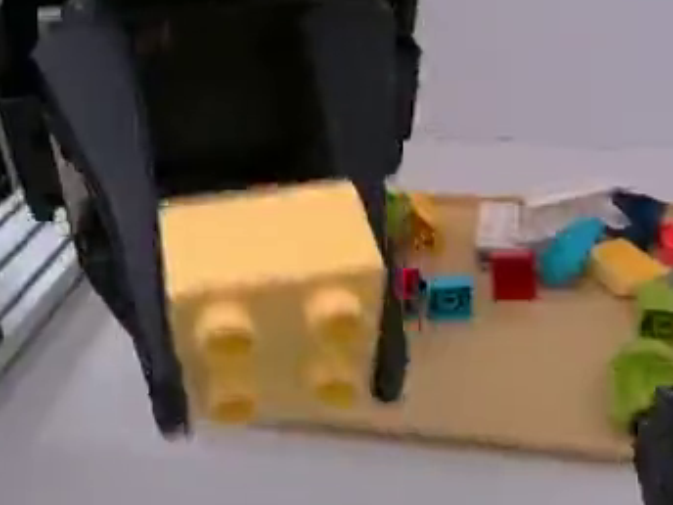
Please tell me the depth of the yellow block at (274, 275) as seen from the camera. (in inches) approx. 4.4 inches
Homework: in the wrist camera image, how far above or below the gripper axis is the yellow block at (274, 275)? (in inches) 0.3 inches up
